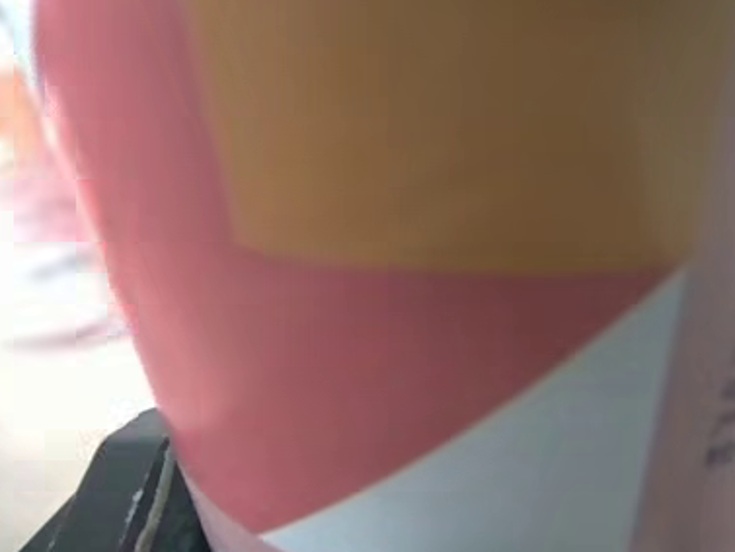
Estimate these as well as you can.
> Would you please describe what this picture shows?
A blurry close-up shows a surface with red, brownish-orange and white areas filling most of the view, with a dark object at the lower left and a bright, washed-out background on the left.
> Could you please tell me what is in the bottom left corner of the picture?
A dark, angular object, possibly a gripper finger
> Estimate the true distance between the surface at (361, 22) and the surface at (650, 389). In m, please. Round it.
0.03 meters.
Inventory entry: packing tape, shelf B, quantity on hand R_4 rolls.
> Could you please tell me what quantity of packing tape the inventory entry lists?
The entry lists R_4 rolls of packing tape.
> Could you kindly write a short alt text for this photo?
Blurry close-up of a red, brownish-orange and white surface against a bright background.
